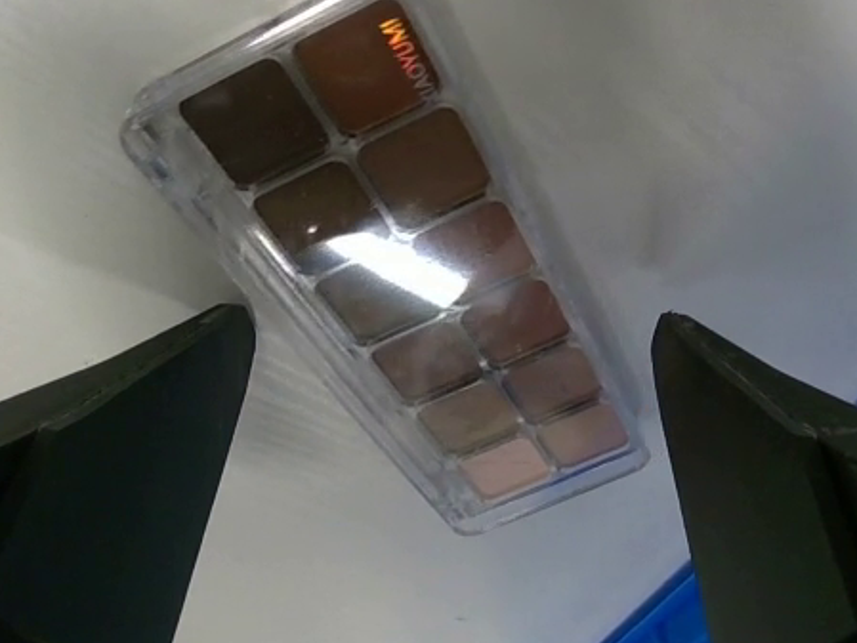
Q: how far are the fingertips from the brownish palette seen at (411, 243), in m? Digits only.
0.019

